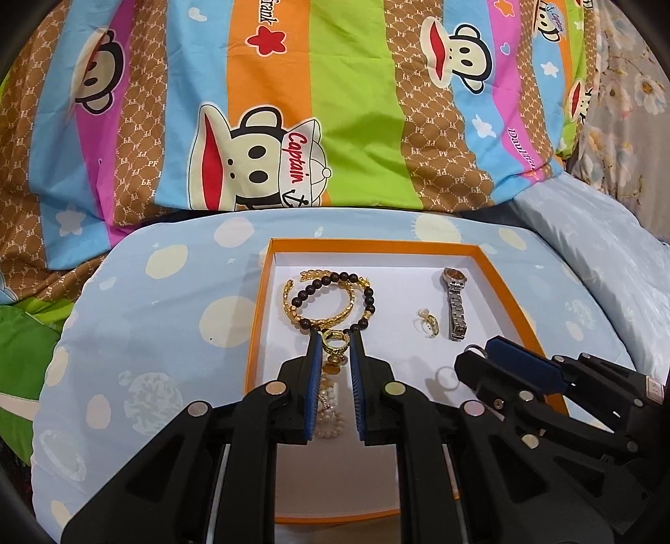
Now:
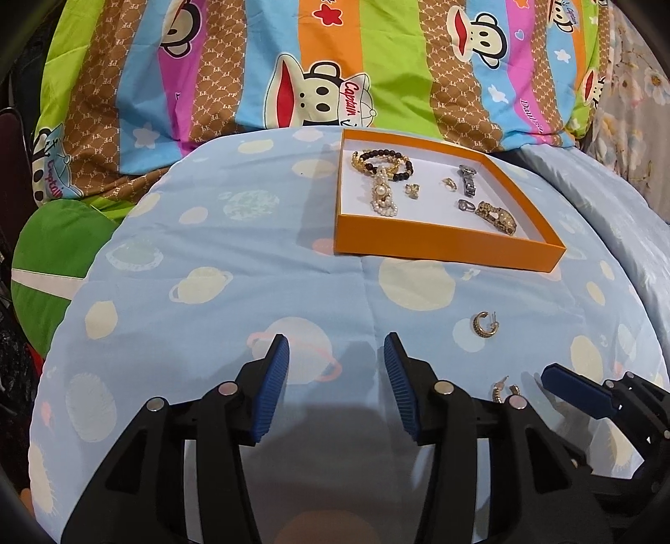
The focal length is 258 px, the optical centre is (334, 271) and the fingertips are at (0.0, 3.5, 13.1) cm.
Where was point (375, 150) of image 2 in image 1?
[317, 277]
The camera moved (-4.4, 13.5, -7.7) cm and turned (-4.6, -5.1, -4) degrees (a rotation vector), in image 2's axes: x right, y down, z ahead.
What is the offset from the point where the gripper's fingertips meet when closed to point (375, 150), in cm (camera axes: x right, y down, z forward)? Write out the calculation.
In image 1: (317, 277)
Lens distortion: too large to triangulate
Depth ≈ 28.1 cm
Right of the camera ≈ 4.9 cm
Down from the camera ≈ -14.5 cm
Offset = (right, down, depth) - fingertips = (4.9, -14.5, 28.1) - (0.0, 3.5, 13.1) = (4.9, -18.0, 15.0) cm
Between the fingers? no
